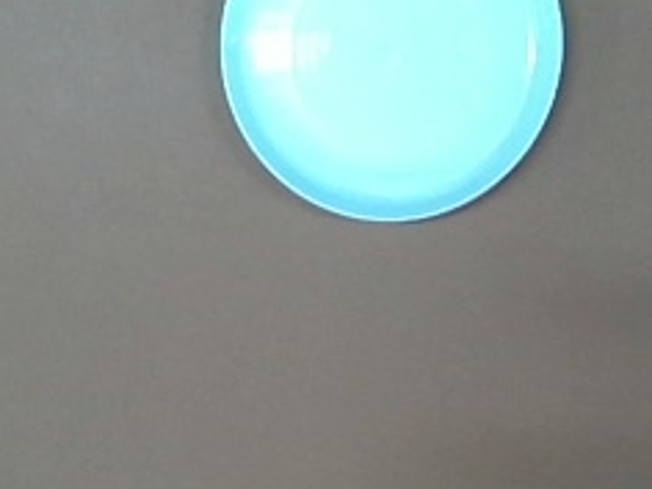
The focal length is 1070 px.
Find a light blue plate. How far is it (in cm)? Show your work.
Location: (390, 15)
Edges: (222, 44), (562, 44)
Size in the image = 562 - 222 = 340 px
True size: about 18.5 cm
Depth = focal length * true size / size in the image = 1070 * 18.5 / 340 = 58.2 cm
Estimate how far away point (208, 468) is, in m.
0.654
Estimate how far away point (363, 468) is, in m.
0.649
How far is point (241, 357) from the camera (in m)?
0.638
